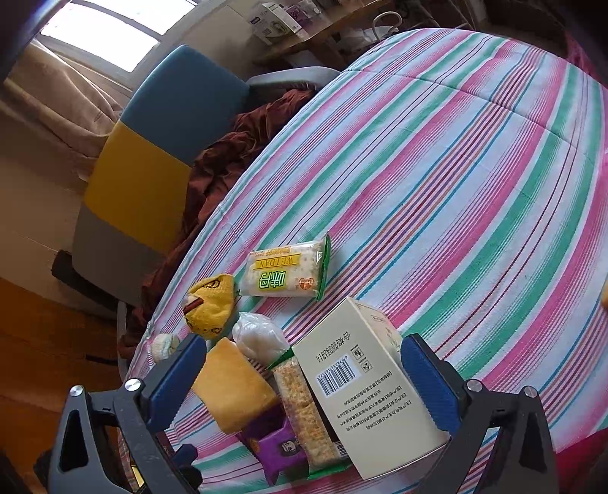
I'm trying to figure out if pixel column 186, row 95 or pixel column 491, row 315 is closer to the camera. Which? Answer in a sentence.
Comparing pixel column 186, row 95 and pixel column 491, row 315, the smaller distance from the camera belongs to pixel column 491, row 315.
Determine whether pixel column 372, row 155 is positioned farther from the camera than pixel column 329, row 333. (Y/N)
Y
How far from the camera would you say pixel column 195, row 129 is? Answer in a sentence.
The camera sees pixel column 195, row 129 at a depth of 25.8 inches.
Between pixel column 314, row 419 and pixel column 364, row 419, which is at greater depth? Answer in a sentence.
Depth comparison of pixel column 314, row 419 and pixel column 364, row 419: the farther is pixel column 314, row 419.
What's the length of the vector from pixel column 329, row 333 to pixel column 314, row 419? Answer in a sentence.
Going straight from pixel column 329, row 333 to pixel column 314, row 419 covers 2.8 inches.
